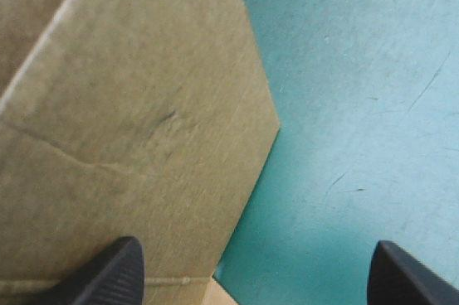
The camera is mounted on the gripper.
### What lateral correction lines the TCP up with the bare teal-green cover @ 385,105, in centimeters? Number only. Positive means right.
7.8

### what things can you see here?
there's a brown cardboard box, a scuffed teal-green surface, and two dark gripper tips at the bottom edge.

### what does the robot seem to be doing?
it seems to be moving in close to a cardboard box, maybe to grab or handle it, though it's hard to be sure from one photo.

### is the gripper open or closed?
open, with its tips spread apart

